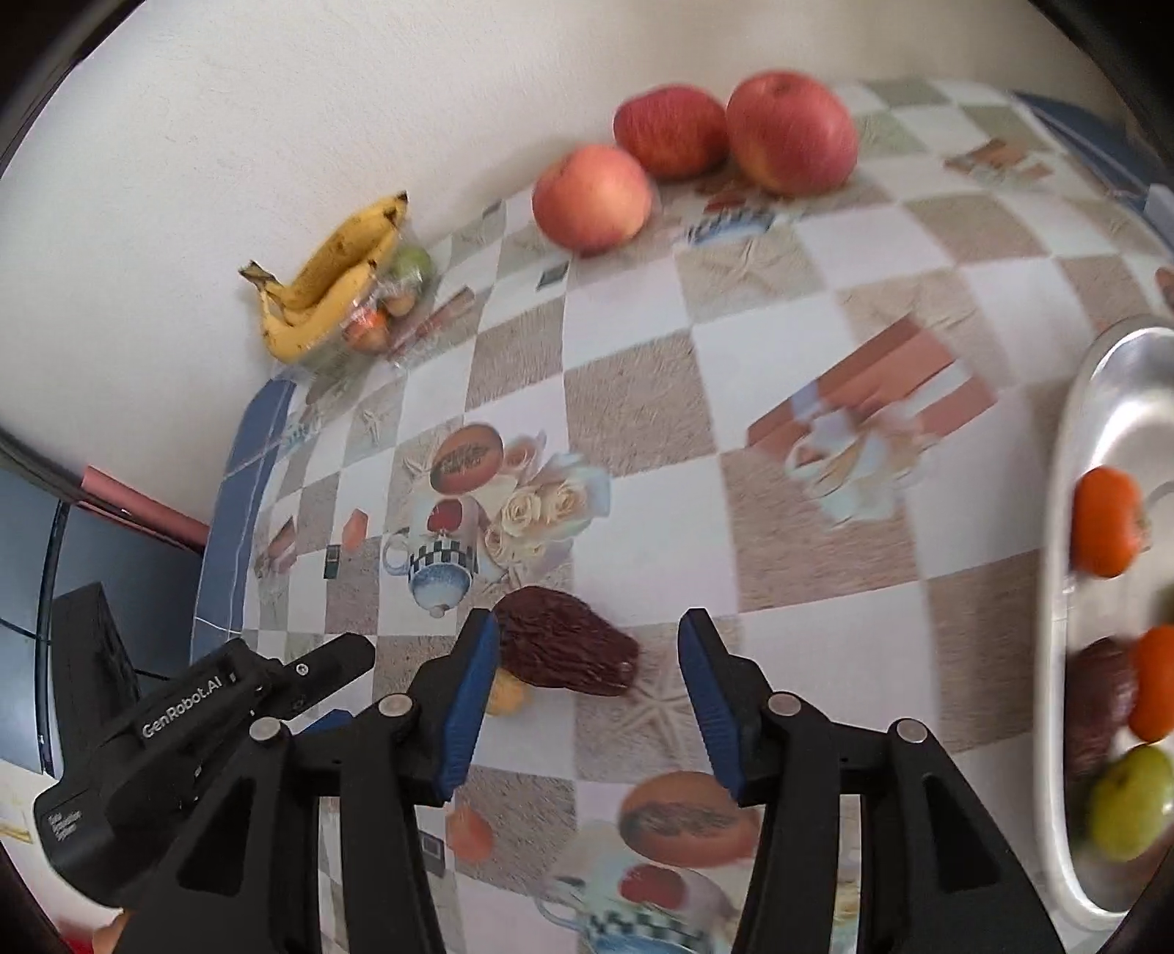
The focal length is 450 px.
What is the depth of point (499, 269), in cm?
30.4
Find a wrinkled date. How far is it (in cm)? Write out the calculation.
Pixel: (556, 643)
Edges: (557, 687), (571, 596)
Size in pixels = √((571 − 557)² + (687 − 596)²) = 92 px
True size ≈ 3.3 cm
Depth = focal length × true size / size in pixels = 450 × 3.3 / 92 = 16.1 cm
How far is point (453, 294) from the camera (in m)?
0.324
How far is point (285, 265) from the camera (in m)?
0.384
